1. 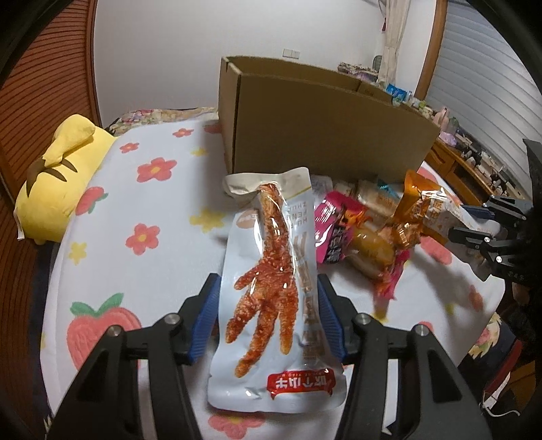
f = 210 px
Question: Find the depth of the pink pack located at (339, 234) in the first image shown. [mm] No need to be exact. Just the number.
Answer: 177

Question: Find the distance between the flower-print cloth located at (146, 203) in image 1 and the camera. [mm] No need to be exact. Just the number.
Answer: 194

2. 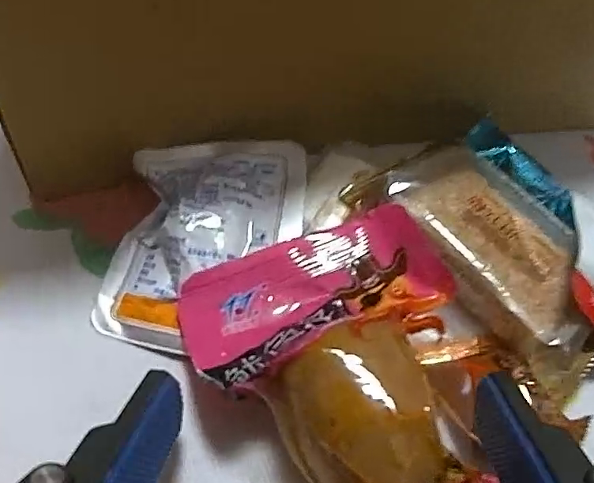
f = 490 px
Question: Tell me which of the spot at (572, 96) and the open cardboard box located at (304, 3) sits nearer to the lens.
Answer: open cardboard box located at (304, 3)

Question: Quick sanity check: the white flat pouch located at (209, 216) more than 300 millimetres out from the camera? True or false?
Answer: False.

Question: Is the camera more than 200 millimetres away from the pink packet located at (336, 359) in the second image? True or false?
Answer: False.

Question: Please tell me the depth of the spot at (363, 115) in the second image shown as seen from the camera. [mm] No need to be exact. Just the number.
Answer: 197

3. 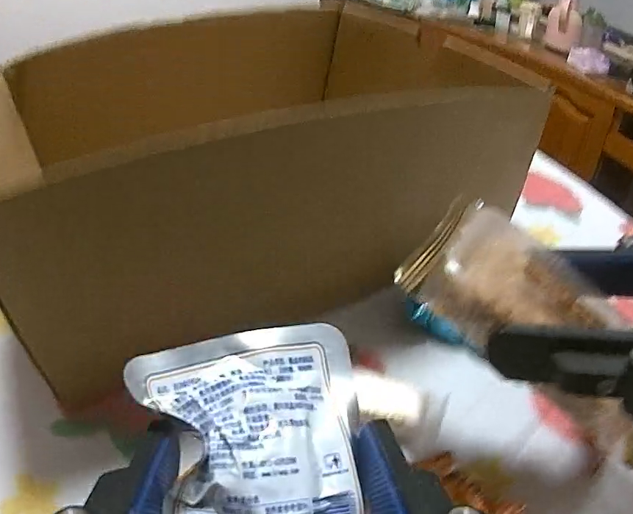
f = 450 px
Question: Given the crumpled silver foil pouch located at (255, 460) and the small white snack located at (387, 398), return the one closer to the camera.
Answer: crumpled silver foil pouch

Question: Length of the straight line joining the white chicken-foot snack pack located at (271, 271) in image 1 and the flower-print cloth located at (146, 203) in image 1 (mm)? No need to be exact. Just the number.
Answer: 160

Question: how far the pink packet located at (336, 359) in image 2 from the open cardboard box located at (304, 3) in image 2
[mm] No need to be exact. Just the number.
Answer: 113

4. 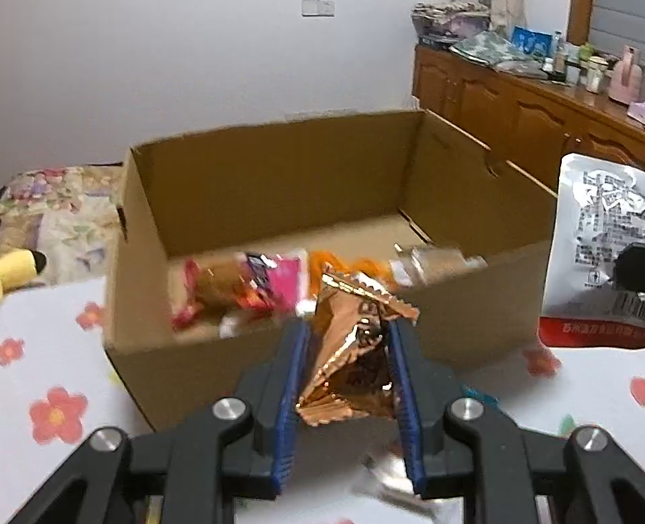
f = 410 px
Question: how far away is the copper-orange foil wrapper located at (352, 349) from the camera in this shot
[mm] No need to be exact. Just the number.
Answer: 112

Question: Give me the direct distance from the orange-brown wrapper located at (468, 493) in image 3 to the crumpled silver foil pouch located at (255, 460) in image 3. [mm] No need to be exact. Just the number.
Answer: 104

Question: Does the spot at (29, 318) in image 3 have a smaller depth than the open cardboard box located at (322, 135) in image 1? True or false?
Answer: True.

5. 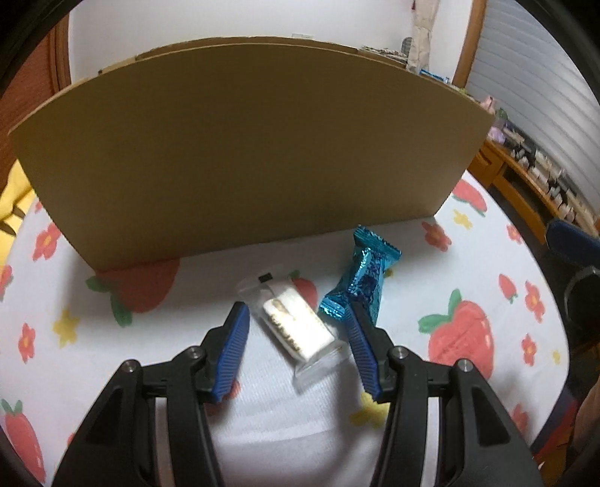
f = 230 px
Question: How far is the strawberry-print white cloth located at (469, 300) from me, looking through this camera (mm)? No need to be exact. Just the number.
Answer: 151

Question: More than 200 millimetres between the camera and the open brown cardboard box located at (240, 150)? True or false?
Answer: False.

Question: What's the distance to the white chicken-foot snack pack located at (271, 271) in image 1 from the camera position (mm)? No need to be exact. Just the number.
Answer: 121

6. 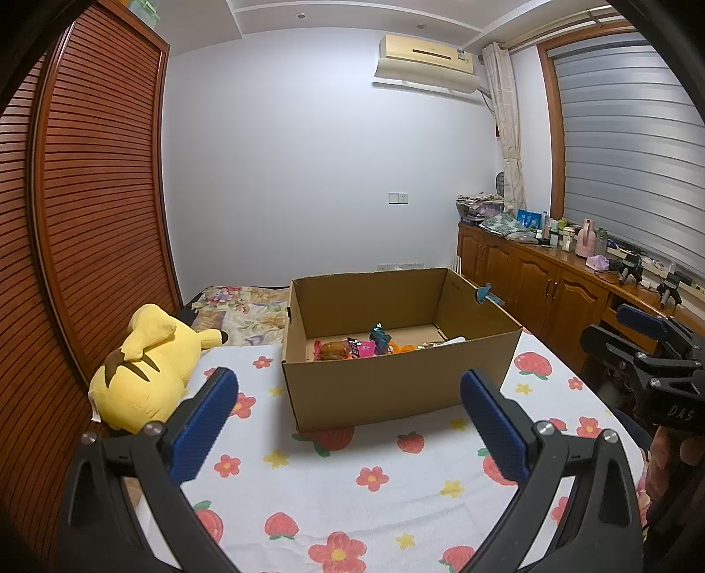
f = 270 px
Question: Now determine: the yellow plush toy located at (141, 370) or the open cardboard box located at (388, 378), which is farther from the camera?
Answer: yellow plush toy

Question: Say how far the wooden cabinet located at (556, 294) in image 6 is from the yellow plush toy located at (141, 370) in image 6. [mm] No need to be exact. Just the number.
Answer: 1865

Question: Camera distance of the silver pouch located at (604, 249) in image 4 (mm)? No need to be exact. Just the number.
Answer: 138

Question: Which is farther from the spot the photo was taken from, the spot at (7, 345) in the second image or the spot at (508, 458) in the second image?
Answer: spot at (7, 345) in the second image

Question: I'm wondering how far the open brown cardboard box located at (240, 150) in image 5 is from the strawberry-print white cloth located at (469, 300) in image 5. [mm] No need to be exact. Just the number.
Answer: 200

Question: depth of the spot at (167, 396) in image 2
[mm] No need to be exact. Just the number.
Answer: 109

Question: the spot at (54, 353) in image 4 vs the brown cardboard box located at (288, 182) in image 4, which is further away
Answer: brown cardboard box located at (288, 182) in image 4

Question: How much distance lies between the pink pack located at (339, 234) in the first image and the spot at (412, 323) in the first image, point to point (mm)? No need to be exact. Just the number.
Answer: 118

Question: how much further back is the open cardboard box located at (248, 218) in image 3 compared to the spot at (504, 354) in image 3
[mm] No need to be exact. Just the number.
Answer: 54

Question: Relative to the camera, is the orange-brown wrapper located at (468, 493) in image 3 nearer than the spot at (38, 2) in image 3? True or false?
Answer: True.

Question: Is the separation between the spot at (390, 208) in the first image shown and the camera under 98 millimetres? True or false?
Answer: False.

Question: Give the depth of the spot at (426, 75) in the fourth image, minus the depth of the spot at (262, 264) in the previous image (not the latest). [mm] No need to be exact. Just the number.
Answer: 1941

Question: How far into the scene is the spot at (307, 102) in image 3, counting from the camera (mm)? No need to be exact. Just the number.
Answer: 435

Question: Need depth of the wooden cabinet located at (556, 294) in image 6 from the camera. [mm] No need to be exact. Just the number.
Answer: 1240

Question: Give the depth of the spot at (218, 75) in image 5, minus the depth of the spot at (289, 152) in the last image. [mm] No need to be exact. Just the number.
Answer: -1809

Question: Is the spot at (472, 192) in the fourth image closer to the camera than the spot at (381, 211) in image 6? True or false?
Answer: True.

